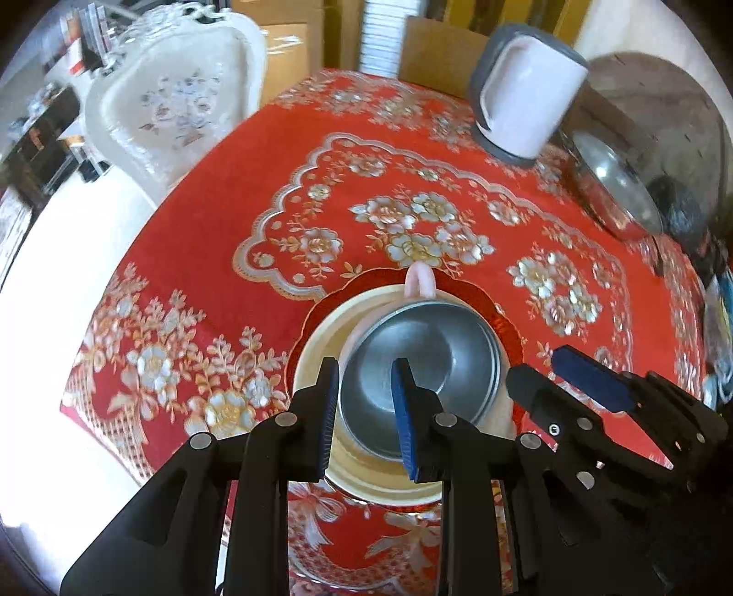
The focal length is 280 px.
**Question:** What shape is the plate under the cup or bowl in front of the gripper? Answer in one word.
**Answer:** Round

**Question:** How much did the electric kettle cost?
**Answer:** I can't tell the kettle's price from the photo.

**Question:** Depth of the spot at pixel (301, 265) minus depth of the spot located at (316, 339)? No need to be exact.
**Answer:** The extra depth of the spot at pixel (301, 265) over the spot located at (316, 339) is 0.12 metres.

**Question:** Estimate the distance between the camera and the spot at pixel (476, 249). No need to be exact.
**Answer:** The camera is separated from the spot at pixel (476, 249) by 0.31 metres.

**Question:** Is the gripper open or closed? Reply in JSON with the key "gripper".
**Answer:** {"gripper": "open"}

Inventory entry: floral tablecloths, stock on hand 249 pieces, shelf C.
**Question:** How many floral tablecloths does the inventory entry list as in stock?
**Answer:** 249 pieces

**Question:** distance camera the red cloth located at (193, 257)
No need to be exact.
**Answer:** The red cloth located at (193, 257) appears at a camera distance of 0.28 metres.

